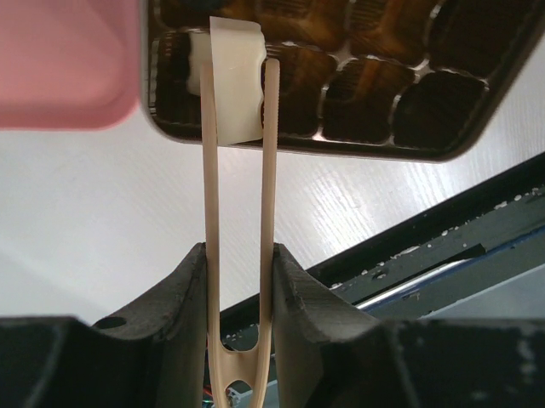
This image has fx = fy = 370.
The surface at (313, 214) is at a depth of 0.302 m.
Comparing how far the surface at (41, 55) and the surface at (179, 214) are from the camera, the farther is the surface at (179, 214).
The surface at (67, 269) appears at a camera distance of 0.286 m.
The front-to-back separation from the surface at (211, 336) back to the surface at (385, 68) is 0.070 m.
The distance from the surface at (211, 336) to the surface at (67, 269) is 0.218 m.
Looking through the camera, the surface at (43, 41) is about 0.183 m away.
